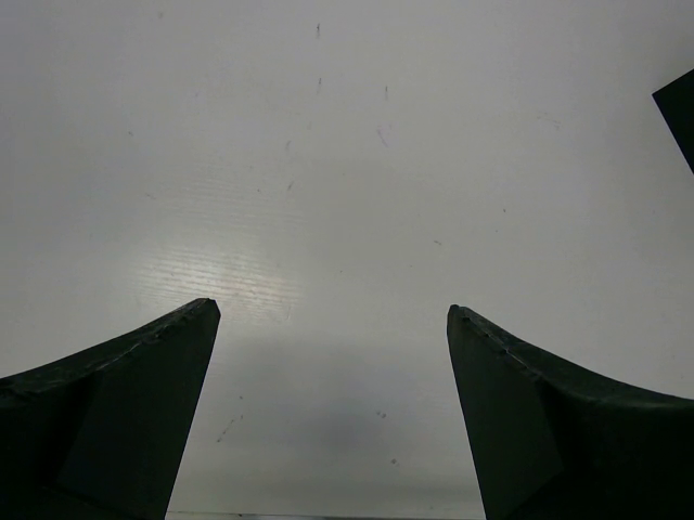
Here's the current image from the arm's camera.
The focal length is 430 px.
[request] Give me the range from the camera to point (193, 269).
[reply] About 352 millimeters.
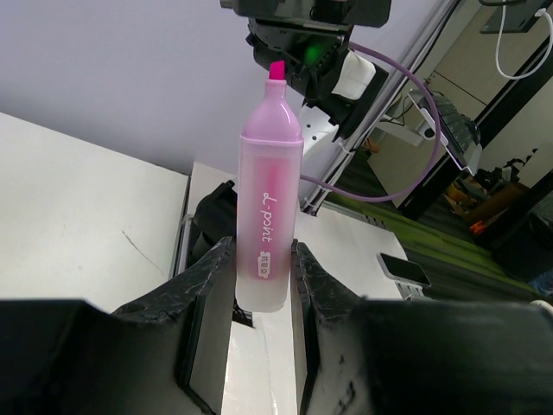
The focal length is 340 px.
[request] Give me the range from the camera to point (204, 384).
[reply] About 84 millimeters.
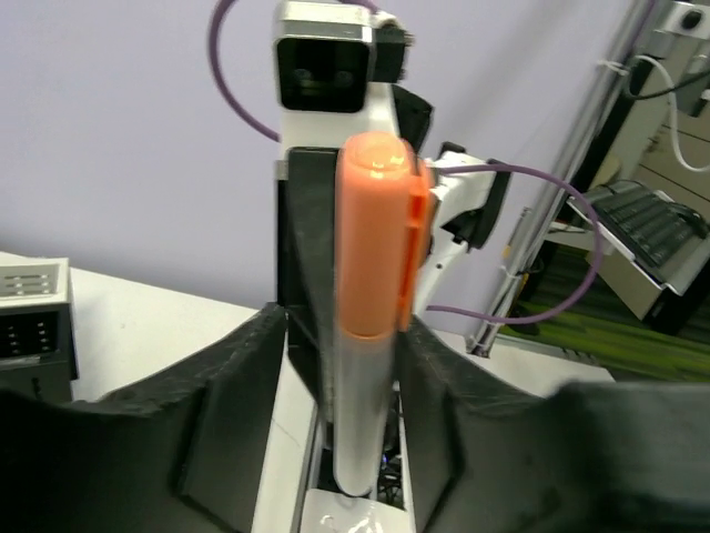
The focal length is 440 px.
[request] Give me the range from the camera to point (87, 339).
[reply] About 668 millimeters.
